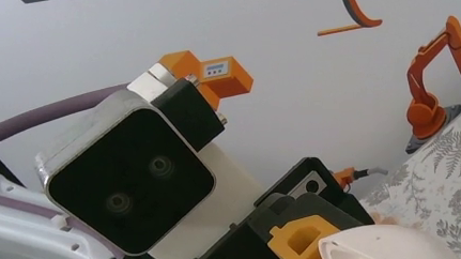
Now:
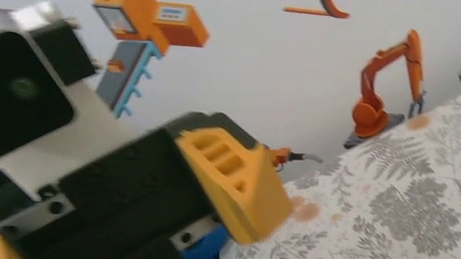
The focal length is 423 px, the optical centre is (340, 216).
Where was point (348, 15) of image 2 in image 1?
[380, 22]
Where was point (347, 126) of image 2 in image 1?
[404, 132]
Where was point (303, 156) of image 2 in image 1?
[367, 172]
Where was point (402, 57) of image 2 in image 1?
[446, 46]
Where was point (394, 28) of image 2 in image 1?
[430, 21]
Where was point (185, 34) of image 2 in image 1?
[232, 85]
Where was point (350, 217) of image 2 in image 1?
[431, 223]
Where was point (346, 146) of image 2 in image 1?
[408, 151]
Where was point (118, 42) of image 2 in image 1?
hidden
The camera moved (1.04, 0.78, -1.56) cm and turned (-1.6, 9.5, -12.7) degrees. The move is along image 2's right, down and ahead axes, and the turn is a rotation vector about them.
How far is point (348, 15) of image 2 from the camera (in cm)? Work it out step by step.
Same point in image 1: (380, 22)
Lens distortion: small
Corrected for the turn = (380, 22) rotated by (1.6, -9.5, 12.7) degrees = (353, 16)
Shift in x = 353 − 348 = 5 px, too small to triangulate
Depth ≈ 66.4 cm
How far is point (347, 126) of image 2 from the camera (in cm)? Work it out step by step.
Same point in image 1: (404, 132)
Lens distortion: small
Corrected for the turn = (404, 132) rotated by (1.6, -9.5, 12.7) degrees = (352, 129)
Shift in x = 352 − 347 = 5 px, too small to triangulate
Depth ≈ 77.4 cm
